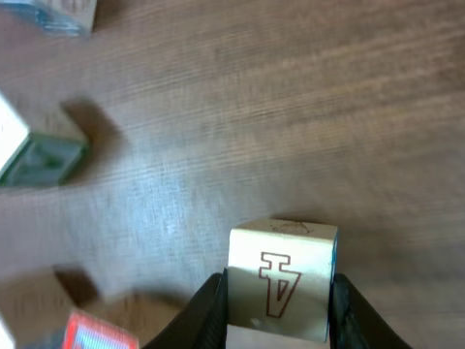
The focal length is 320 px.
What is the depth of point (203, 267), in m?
0.129
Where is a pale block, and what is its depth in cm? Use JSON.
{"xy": [25, 305], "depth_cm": 12.5}
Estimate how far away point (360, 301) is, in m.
0.073
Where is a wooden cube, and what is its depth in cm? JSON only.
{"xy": [281, 250], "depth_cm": 8.9}
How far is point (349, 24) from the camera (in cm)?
12.2
